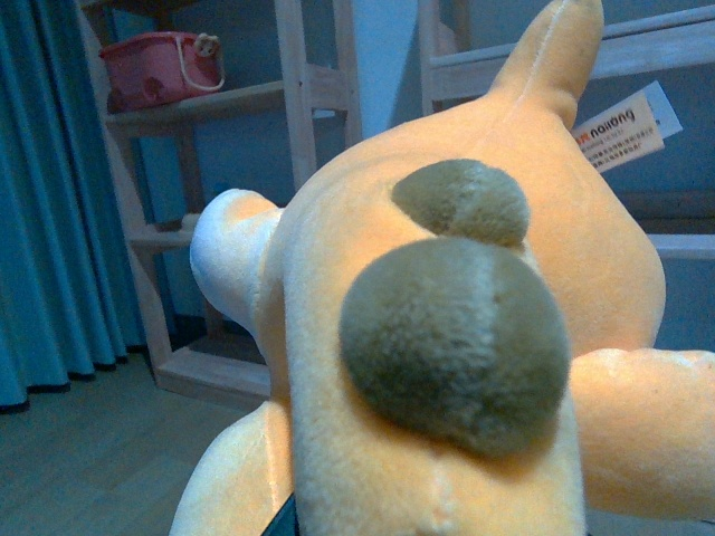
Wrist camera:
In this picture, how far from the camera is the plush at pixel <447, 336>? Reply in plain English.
I'd say 5.7 centimetres.

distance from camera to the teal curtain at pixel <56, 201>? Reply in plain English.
128.1 centimetres.

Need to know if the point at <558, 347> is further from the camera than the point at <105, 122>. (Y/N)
N

